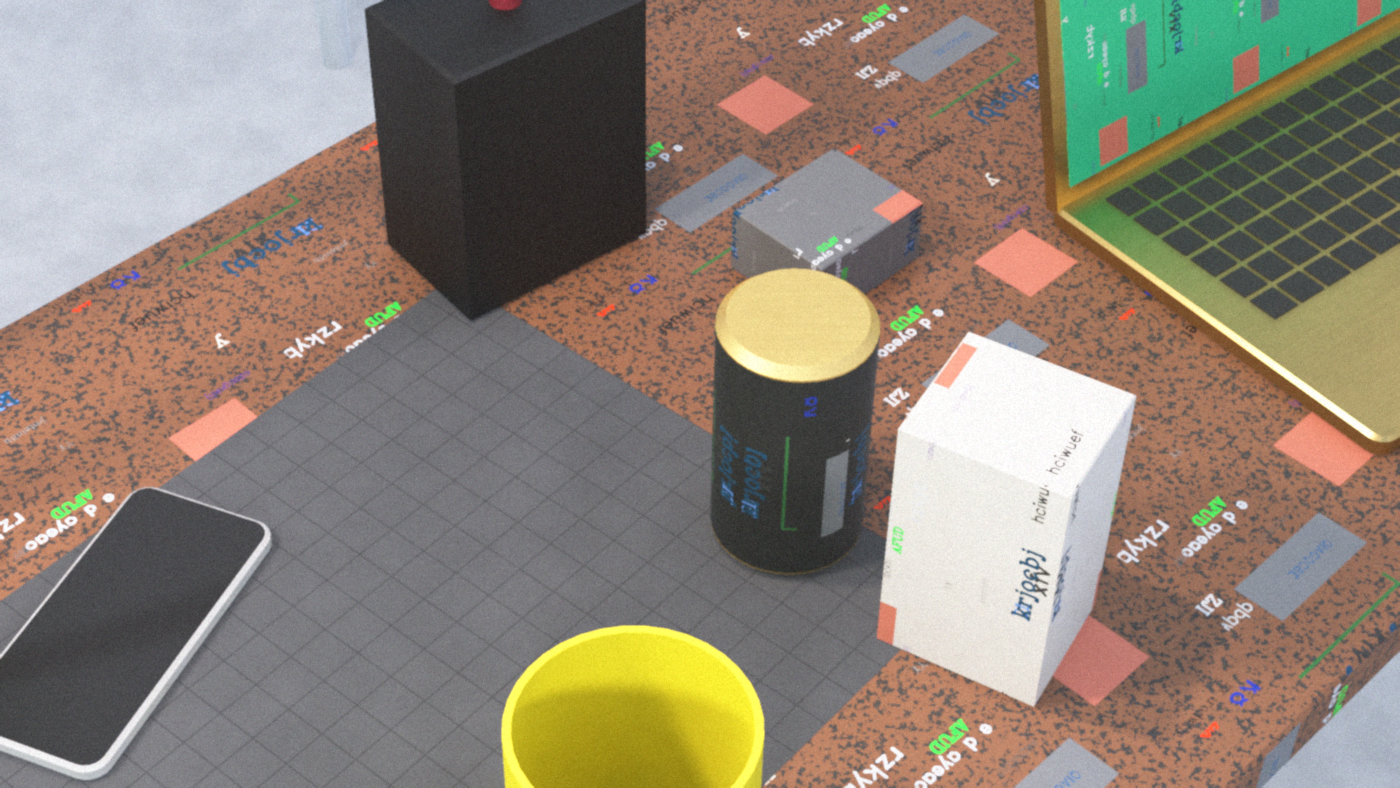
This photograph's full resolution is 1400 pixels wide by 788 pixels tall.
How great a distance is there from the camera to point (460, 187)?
1069 mm

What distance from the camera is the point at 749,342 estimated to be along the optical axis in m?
0.940

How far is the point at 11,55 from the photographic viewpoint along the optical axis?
7.497ft

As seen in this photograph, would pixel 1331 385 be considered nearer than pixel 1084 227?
Yes

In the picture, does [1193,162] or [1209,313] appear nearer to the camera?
[1209,313]

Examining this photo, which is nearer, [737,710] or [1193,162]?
[737,710]

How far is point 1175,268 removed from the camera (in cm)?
114.4

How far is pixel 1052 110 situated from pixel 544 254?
0.253 metres

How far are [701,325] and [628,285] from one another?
0.045m

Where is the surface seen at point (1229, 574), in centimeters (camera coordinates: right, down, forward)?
(22.7, 7.7, 102.0)

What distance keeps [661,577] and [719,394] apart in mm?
95

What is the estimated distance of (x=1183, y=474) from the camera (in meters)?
1.062

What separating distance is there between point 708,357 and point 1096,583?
223 millimetres

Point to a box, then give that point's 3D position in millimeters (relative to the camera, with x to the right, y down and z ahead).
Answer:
[829,224], at (61, -80, 1126)

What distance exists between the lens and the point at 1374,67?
1.261 metres

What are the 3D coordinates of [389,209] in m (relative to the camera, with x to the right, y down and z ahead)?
(-0.149, -0.089, 1.144)

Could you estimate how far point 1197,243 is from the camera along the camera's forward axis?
1.156 metres

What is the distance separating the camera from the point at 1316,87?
124.8 centimetres
